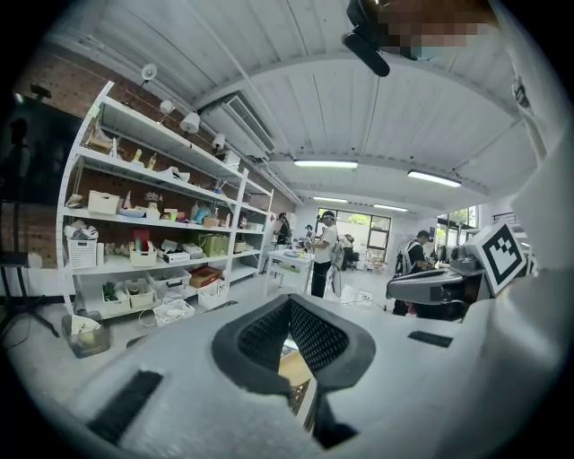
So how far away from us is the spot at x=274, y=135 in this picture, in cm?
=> 232.5
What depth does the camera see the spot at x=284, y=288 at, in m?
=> 2.597
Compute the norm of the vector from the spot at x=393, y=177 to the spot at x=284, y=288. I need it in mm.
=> 3740
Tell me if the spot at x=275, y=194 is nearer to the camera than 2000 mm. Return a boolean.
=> False
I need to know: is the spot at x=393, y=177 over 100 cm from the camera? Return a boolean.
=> True
